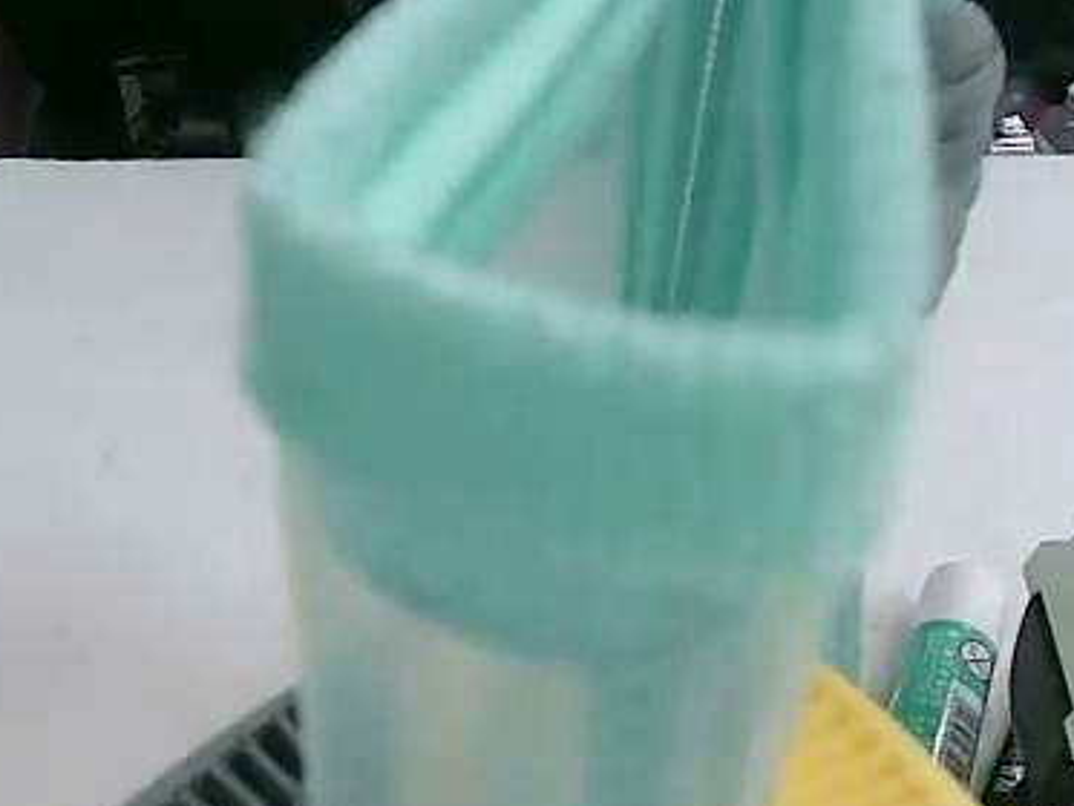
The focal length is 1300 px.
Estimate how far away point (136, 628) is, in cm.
31.1
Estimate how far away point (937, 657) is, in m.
0.284
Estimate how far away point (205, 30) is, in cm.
69.5
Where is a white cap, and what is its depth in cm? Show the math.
Position in the image: (966, 591)
Endpoints: (924, 586), (1005, 607)
Span in the image = √((1005 − 924)² + (607 − 586)²) = 84 px
Physical span ≈ 1.9 cm
Depth = focal length × physical span ÷ span in the image = 1300 × 1.9 ÷ 84 = 29.4 cm
